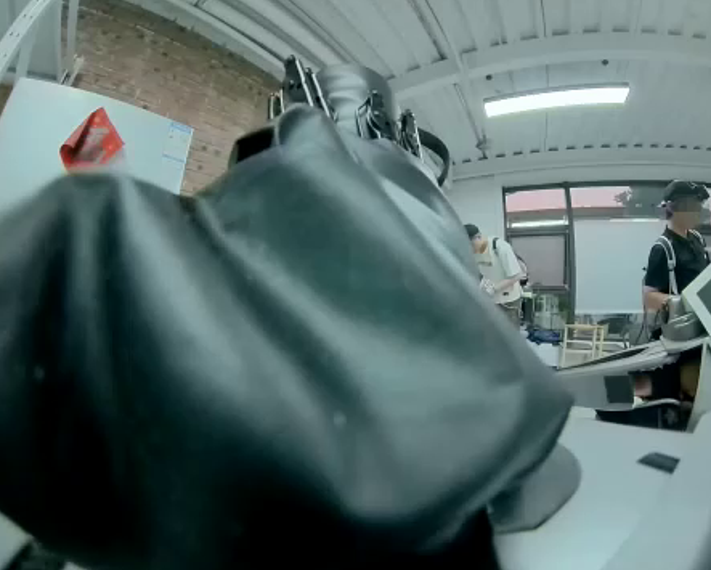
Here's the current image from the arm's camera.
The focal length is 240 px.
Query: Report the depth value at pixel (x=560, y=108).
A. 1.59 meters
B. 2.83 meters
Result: A
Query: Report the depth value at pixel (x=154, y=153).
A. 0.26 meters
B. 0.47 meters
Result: B
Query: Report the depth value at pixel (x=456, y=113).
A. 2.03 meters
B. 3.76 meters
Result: A
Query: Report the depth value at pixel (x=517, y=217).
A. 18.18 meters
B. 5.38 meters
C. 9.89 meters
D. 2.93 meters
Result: D
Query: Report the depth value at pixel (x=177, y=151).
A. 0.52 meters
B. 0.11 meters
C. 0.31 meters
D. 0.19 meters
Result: A
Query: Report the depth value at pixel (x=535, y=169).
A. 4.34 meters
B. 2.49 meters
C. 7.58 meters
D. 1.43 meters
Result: B
